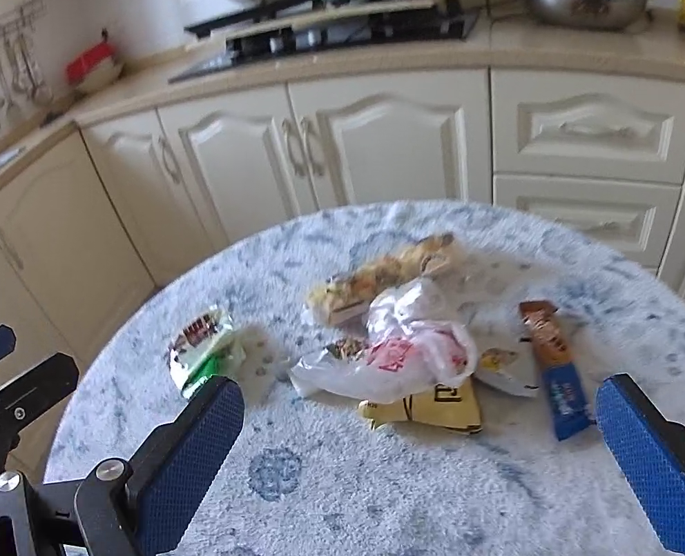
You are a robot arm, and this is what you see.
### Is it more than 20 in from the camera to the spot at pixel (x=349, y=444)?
No

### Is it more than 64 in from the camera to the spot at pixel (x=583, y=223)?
No

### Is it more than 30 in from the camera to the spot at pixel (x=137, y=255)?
Yes

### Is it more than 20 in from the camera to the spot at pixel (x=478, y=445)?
No

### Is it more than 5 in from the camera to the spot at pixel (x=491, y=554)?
Yes

